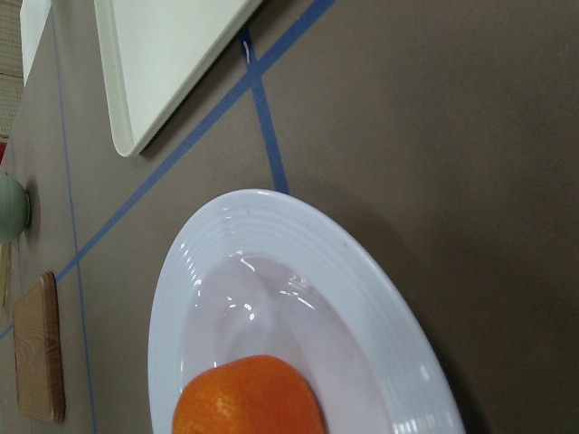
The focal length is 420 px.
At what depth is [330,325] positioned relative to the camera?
18.0cm

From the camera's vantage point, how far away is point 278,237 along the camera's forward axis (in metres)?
0.183

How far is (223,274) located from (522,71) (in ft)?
0.532

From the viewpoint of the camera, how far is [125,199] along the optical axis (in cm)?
40.8

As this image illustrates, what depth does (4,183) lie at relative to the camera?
2.378ft

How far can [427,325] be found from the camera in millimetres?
165

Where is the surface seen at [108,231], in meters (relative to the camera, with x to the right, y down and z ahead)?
(-0.196, 0.016, 0.449)

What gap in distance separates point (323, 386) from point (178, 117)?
0.746 ft

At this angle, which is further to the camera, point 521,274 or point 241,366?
point 241,366

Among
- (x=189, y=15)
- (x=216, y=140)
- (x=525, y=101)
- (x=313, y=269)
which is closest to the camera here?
(x=525, y=101)

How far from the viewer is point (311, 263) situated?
169 millimetres

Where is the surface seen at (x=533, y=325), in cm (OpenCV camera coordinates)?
(7.9, 3.6, 13.6)

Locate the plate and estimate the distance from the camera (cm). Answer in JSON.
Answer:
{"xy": [362, 279], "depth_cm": 14.8}

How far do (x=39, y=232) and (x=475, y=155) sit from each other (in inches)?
29.10

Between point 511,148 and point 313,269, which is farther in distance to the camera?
point 313,269

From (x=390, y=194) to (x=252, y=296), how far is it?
8.9cm

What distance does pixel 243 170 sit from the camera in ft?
0.849

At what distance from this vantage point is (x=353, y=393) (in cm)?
17.1
